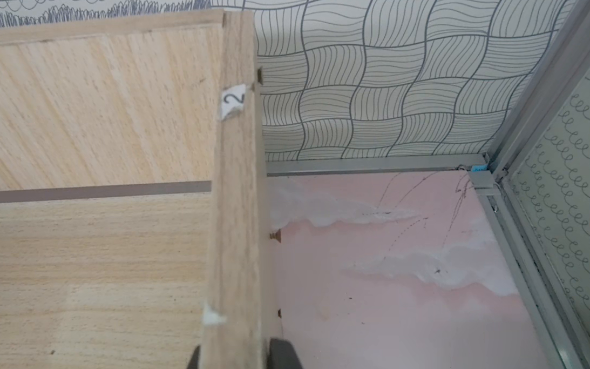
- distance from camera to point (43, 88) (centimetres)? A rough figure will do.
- 16cm.
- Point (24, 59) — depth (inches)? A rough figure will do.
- 6in.
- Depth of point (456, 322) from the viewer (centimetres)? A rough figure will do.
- 44cm.
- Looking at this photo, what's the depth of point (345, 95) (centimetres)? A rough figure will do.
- 49cm.
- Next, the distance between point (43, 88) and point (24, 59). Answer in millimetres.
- 16mm.
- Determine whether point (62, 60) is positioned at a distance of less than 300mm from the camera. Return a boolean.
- True
